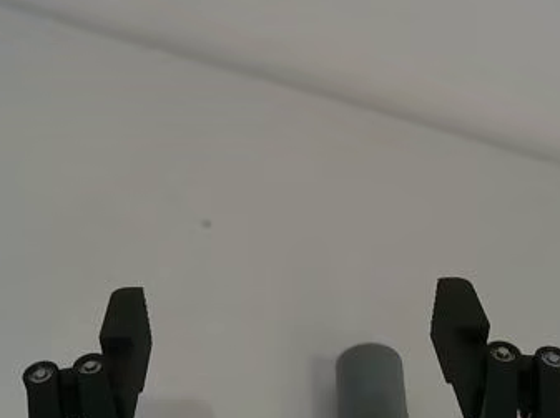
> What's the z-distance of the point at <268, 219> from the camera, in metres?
0.426 m.
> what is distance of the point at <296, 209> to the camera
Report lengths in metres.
Depth: 0.434 m.
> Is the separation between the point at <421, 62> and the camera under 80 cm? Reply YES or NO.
YES
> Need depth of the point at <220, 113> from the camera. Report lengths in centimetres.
Around 50.2 cm.
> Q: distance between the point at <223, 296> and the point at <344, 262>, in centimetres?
Best guess: 7.7 cm.
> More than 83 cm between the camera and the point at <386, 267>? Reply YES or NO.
NO
